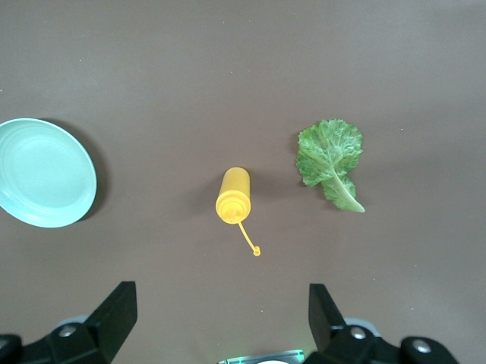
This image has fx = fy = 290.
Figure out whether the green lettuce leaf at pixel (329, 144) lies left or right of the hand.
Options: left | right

right

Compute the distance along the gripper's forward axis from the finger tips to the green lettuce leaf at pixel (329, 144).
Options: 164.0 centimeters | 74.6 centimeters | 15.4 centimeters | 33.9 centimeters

33.9 centimeters

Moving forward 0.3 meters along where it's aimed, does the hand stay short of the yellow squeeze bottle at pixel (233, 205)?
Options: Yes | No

No

